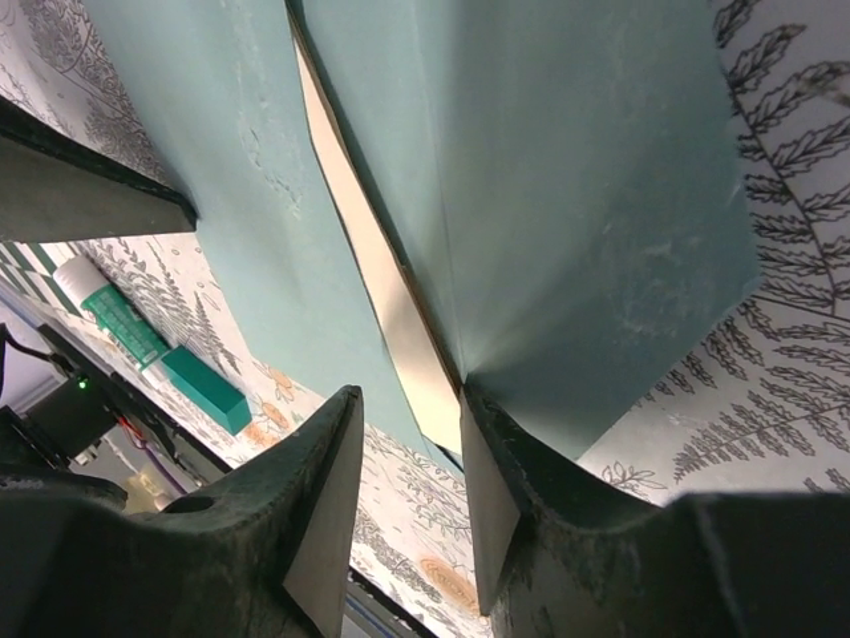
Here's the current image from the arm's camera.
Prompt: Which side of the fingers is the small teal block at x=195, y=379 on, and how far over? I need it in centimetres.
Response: left 11.0 cm

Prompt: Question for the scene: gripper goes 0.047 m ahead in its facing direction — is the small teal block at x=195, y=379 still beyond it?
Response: yes

